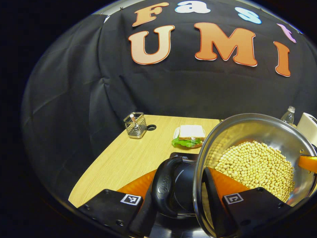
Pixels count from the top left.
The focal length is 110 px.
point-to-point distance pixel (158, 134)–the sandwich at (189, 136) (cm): 16
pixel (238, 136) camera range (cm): 17
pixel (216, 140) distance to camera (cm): 15
